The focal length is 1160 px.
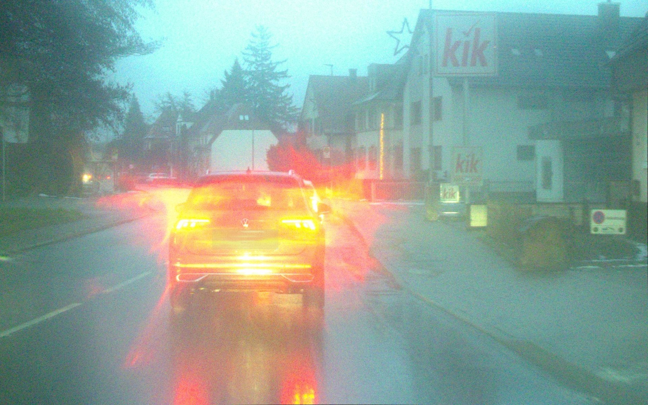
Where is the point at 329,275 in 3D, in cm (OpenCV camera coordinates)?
(8, 83, 1260)

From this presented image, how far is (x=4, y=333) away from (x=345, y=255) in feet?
11.9

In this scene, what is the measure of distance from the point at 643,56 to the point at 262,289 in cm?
1534

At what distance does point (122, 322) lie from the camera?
1257 cm

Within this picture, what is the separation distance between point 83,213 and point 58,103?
534cm

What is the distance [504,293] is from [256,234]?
4.32 meters

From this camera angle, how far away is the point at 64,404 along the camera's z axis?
7878 mm

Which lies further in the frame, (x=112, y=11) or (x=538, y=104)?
(x=538, y=104)

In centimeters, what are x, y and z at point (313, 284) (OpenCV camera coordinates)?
(-9, 92, 1252)

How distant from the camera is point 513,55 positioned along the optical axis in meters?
36.1

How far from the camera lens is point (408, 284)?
16.9m

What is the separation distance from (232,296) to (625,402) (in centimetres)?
554

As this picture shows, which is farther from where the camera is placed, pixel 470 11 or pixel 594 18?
pixel 594 18

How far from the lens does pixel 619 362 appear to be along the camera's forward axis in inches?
352

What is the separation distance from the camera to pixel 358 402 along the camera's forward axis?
804 cm

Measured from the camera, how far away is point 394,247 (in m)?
23.3

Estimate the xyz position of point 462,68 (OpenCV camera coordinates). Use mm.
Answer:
(4408, -4060, 36204)

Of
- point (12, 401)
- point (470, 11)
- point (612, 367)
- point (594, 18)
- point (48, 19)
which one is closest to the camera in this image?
point (12, 401)

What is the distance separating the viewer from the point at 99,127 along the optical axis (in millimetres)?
41238

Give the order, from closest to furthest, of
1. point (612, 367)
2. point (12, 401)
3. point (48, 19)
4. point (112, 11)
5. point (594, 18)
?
point (12, 401) < point (612, 367) < point (48, 19) < point (112, 11) < point (594, 18)

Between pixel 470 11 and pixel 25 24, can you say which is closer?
pixel 25 24

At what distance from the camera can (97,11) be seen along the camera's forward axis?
27.2 meters

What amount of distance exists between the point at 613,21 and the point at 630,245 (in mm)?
53177
